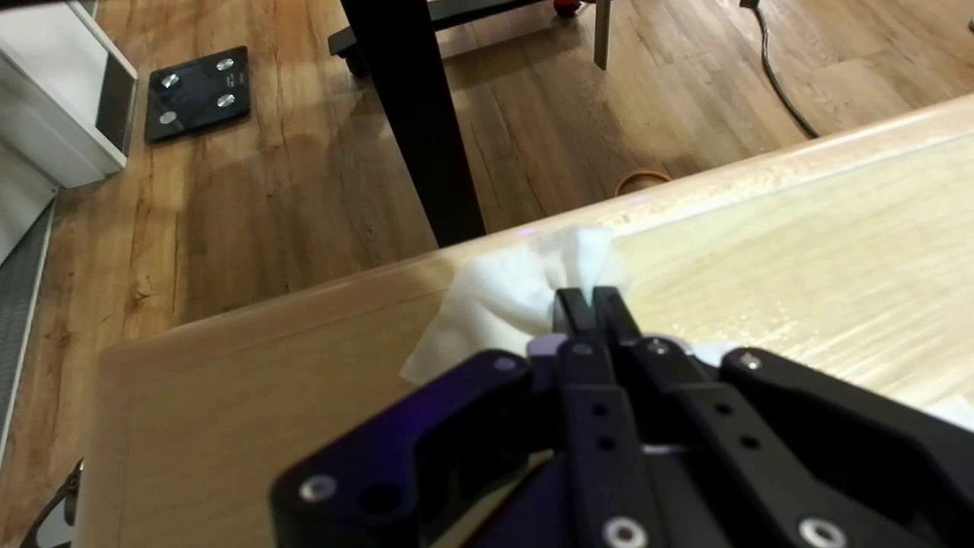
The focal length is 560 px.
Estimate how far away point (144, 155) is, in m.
1.414
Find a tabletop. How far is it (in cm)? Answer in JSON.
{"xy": [289, 396], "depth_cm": 18.1}
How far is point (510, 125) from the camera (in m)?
1.291
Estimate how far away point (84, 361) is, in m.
1.121
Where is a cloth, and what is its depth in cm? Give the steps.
Position in the image: (494, 297)
Endpoints: (423, 334), (623, 260)
Size in pixels = sqrt((623 - 423)^2 + (334 - 260)^2) = 213 px
True size ≈ 6.9 cm
Distance from the camera = focal length * true size / size in pixels = 560 * 6.9 / 213 = 18.1 cm
